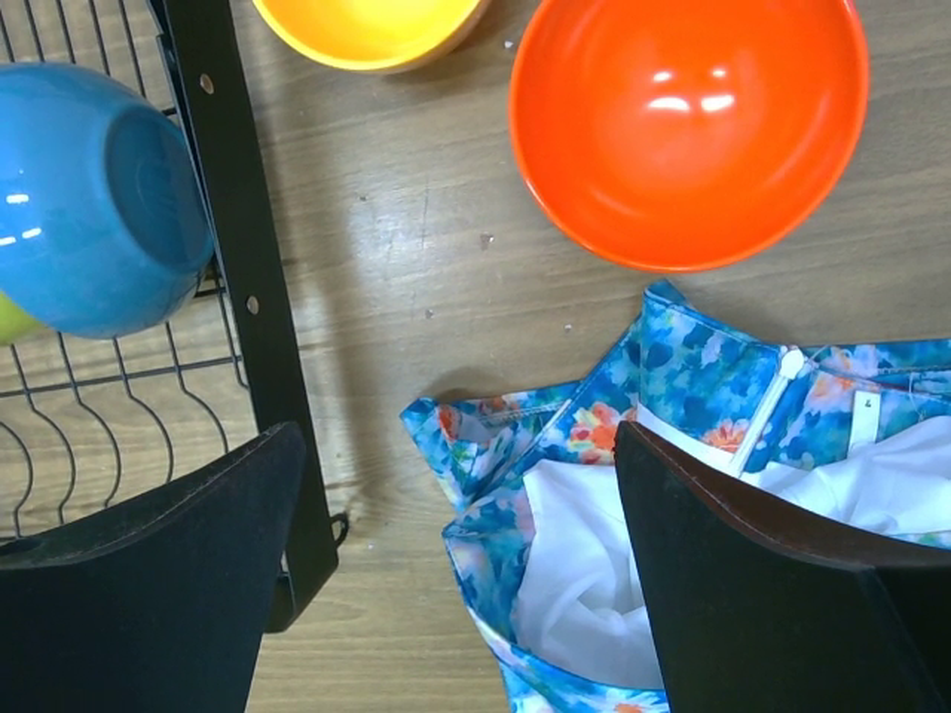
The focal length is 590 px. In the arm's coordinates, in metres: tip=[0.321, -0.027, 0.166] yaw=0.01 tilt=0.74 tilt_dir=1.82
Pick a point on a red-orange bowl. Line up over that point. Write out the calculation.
Red-orange bowl: at (687, 128)
Where the gripper would land: (530, 352)
Offset right in the image ~ 0.067 m
Offset up in the image ~ 0.096 m
Image right, in the arm's axes = (cos(yaw), sin(yaw)) = (cos(0.01), sin(0.01)) = (1.000, 0.010)
Image up, in the arm's axes = (-sin(yaw), cos(yaw)) = (-0.010, 1.000)
Move = offset right * image right + offset up * image up = 0.067 * (1.000, 0.010) + 0.096 * (-0.010, 1.000) = (0.066, 0.097) m
Goal = tip + move = (0.321, -0.027) + (0.066, 0.097) = (0.387, 0.070) m
Distance to move = sqrt(0.066**2 + 0.097**2) = 0.117 m
Lined up before moving (within 0.02 m)? 0.117 >= 0.02, so no
